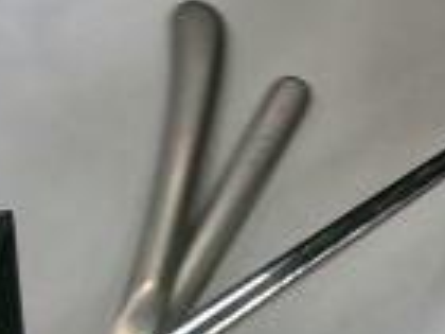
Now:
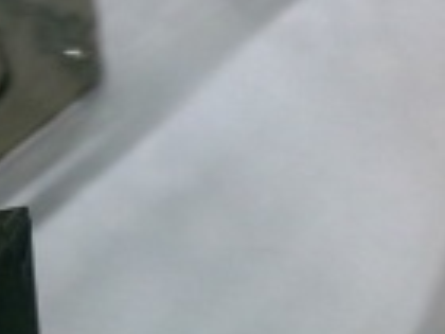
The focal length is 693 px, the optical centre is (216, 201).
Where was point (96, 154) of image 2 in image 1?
out of view
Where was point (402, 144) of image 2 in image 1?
[62, 164]
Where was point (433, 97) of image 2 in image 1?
[96, 110]
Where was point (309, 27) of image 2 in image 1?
out of view
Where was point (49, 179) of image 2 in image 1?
out of view
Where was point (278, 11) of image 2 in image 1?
out of view
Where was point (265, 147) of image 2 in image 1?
out of view
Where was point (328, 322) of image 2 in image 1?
out of view
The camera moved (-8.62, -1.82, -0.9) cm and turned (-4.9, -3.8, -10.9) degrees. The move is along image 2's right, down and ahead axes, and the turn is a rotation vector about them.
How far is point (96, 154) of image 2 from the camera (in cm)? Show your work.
In image 1: out of view, so can't triangulate
Depth ~ 20.9 cm
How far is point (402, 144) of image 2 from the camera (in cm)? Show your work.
In image 1: (62, 164)
Lens distortion: small
With the camera's turn undone = (62, 164) rotated by (4.9, 3.8, 10.9) degrees = (123, 81)
Disparity in x = 123 - 402 = -279 px
Pixels from centre = 123 - 216 = -93 px
Depth = (focal length * move right - pixels from centre * move ahead) / disparity = (693 * (-8.62) - (-93) * (-0.9)) / (-279) = (-5973.66 - 83.7) / (-279) = -6057.36 / (-279) = 21.7 cm
